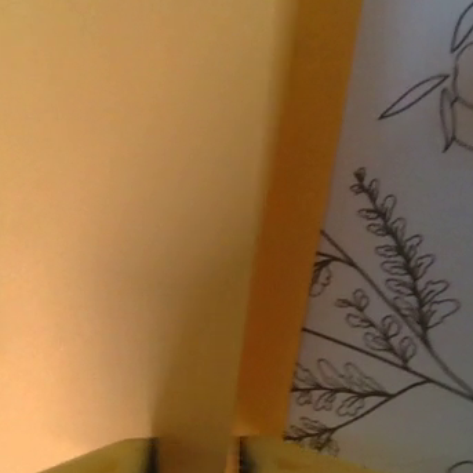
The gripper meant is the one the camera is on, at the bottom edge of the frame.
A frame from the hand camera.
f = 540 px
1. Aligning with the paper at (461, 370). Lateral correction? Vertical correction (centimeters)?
3.8 centimetres right / 2.4 centimetres up
